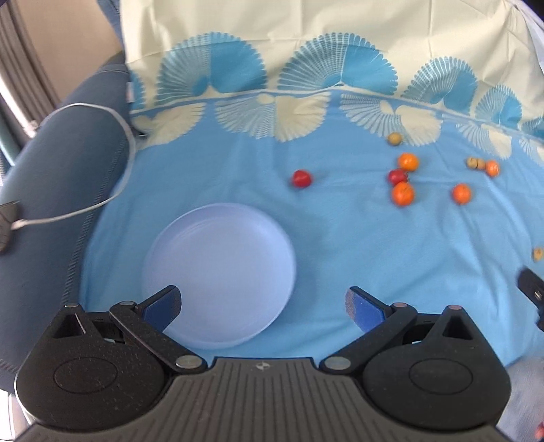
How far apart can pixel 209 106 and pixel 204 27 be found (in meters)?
0.191

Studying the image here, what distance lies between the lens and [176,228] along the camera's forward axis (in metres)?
0.342

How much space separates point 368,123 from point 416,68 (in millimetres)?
191

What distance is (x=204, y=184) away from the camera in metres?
0.404

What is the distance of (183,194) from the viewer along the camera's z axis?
398 millimetres

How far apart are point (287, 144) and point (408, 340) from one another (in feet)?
1.349

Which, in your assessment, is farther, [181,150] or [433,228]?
[181,150]

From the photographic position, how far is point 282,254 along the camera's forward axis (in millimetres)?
317

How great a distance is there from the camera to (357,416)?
0.133 feet

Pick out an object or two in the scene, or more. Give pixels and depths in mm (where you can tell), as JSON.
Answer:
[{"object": "blue cloth", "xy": [340, 255], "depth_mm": 327}, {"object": "pale lilac plate", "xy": [218, 272], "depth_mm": 321}, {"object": "dark blue cushion", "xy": [68, 163], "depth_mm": 305}, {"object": "white cable", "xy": [102, 109]}]

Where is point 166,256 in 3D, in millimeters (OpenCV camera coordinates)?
(-134, 38, 328)

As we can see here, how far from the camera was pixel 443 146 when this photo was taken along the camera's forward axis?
0.427 metres

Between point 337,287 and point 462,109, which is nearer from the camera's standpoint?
point 337,287

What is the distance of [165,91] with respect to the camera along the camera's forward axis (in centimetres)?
47.7

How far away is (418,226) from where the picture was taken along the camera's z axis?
0.340 meters

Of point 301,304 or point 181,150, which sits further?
point 181,150

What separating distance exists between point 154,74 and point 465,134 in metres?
0.746

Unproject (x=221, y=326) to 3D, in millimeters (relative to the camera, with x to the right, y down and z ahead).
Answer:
(-52, 118, 283)
